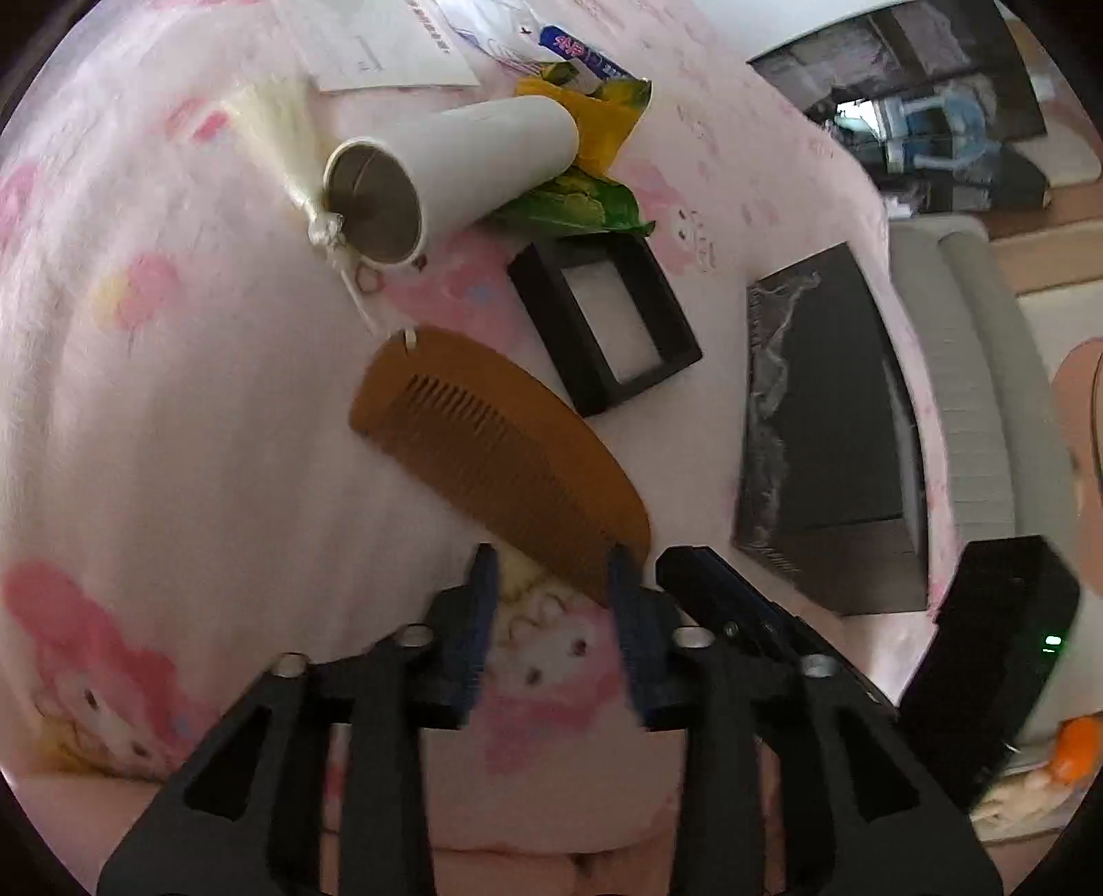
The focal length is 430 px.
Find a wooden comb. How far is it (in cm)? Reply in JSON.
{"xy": [476, 427], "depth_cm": 12.4}
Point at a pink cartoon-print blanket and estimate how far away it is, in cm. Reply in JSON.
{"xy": [197, 517], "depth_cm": 7.5}
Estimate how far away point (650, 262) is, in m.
0.181
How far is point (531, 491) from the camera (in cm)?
13.3
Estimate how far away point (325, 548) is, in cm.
9.9
